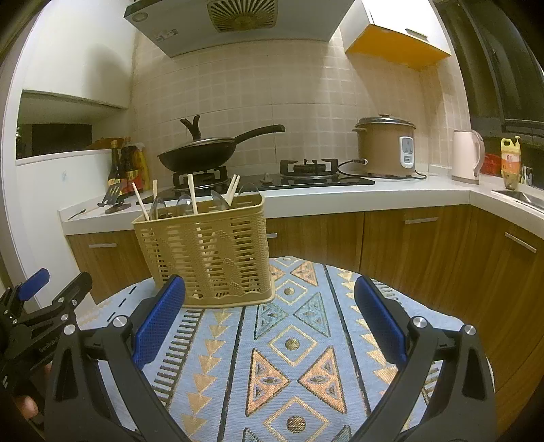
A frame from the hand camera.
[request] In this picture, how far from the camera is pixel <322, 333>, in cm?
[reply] 22.0 cm from the camera.
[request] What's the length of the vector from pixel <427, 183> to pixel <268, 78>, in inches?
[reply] Approximately 33.9 in.
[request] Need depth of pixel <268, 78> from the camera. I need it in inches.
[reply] About 34.5 in.
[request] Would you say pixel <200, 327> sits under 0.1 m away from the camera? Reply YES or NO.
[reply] NO
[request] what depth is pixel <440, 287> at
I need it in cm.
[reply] Roughly 61.2 cm from the viewpoint.
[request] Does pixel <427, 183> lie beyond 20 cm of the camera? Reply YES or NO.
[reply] YES
